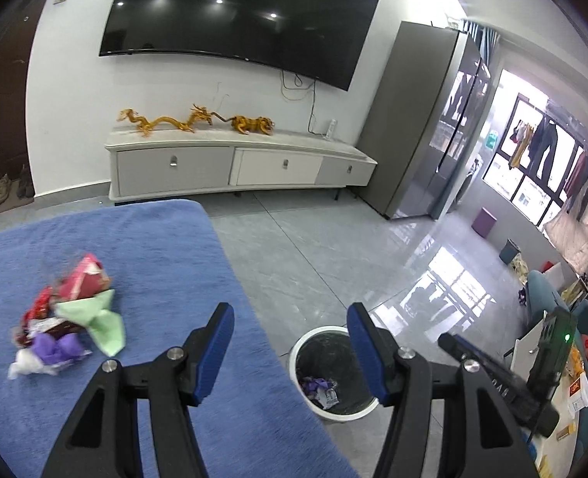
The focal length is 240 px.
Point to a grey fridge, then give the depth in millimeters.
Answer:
[422, 131], 1434 millimeters

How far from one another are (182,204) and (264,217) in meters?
0.93

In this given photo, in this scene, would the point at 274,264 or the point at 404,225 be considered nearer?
the point at 274,264

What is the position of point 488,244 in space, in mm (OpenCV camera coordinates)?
(2866, 65, 2631)

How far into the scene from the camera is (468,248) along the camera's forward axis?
7.026 feet

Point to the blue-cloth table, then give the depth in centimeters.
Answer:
[159, 254], 32.8 centimeters

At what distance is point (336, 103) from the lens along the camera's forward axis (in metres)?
1.58

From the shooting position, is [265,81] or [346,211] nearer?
[265,81]

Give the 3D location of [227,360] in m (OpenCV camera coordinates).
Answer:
(-0.077, 0.141, 0.242)

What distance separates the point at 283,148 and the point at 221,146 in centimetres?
36.4

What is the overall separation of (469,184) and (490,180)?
48.7cm

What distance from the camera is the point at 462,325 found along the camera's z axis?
113.6 cm

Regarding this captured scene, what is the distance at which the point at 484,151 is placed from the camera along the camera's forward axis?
2.56m

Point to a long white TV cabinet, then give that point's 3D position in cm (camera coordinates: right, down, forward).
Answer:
[236,165], at (-30.1, -38.7, 119.0)

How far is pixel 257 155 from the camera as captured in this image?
1216 mm

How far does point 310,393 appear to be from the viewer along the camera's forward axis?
0.57 metres

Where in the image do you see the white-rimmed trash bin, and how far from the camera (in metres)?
[297, 355], 0.504 metres

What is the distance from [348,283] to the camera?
3.744ft

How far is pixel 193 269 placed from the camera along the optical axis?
330 millimetres

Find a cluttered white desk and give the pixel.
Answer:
(524,356)

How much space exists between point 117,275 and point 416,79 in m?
2.04

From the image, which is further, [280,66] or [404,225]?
[404,225]
